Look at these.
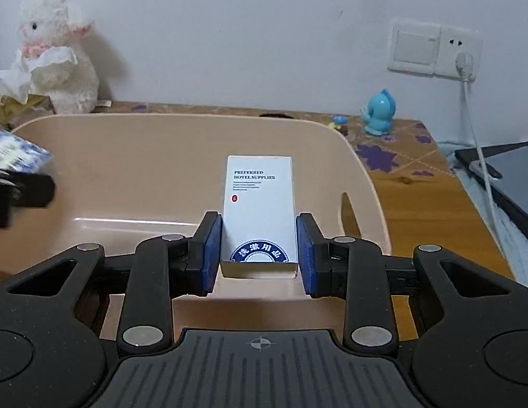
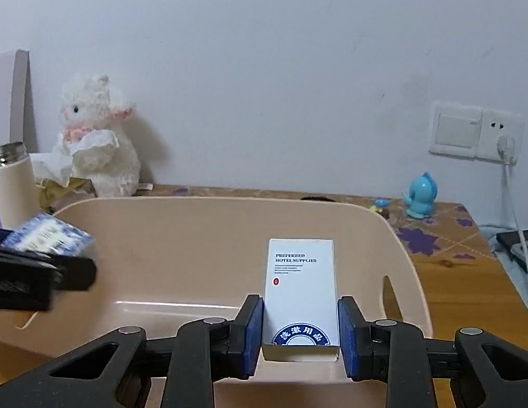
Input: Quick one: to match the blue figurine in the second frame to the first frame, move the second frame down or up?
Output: Up.
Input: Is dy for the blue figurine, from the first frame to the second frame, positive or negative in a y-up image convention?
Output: Negative.
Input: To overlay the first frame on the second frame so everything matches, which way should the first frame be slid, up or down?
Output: Down.
